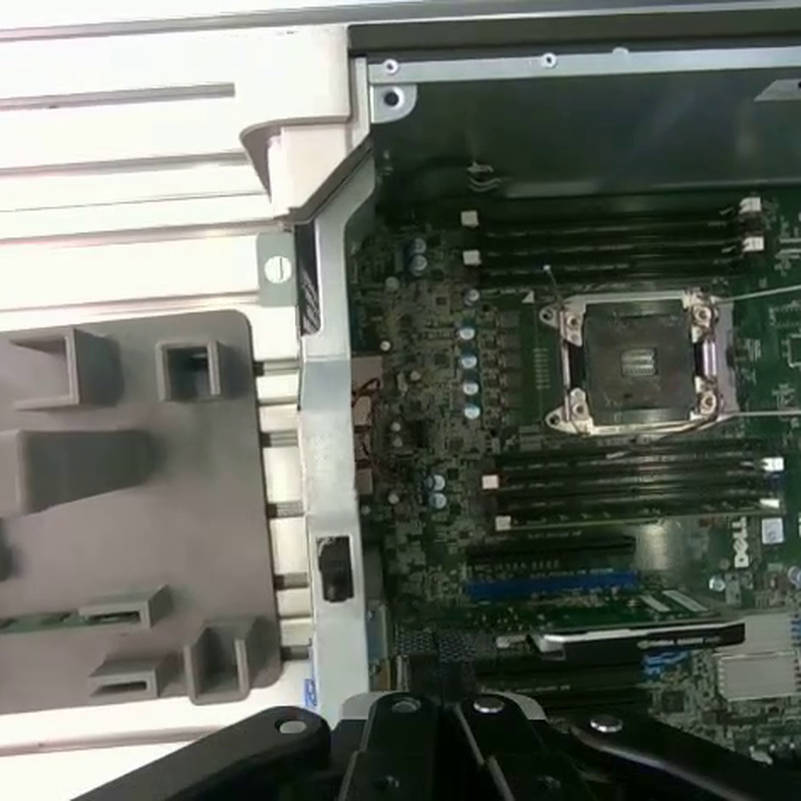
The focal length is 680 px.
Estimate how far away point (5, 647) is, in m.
0.361
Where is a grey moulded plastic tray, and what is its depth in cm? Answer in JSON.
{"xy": [95, 452], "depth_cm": 29.9}
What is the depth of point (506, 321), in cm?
35.4
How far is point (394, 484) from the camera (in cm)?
35.4
